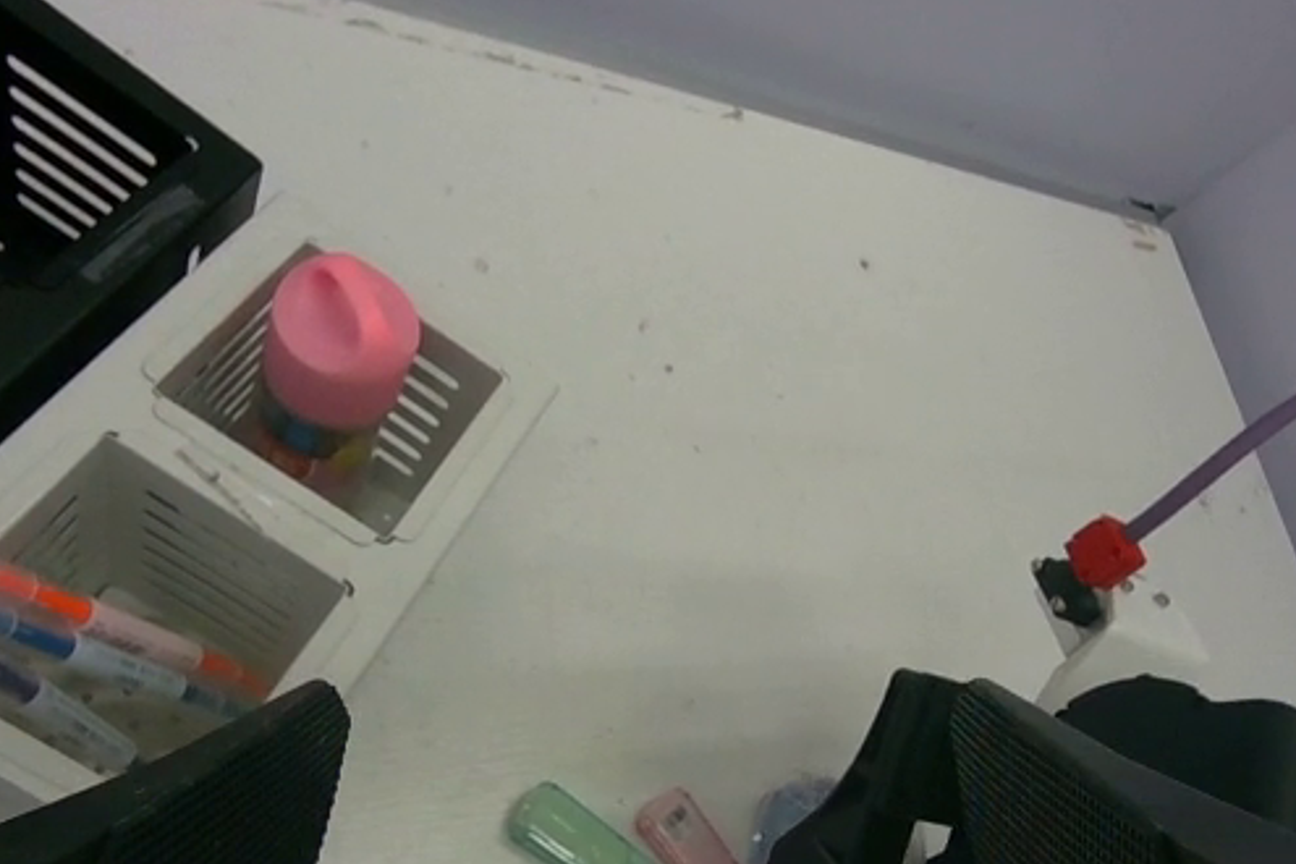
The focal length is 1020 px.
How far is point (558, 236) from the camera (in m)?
0.54
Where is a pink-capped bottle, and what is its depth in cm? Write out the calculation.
Position in the image: (341, 336)
Opposite edges: (265, 344), (395, 399)
Span in pixels = √((395 - 265)² + (399 - 344)²) = 141 px
Physical span ≈ 3.8 cm
Depth = focal length · physical span / span in pixels = 1020 · 3.8 / 141 = 27.5 cm
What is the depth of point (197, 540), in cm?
29.3
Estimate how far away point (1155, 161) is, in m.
0.84
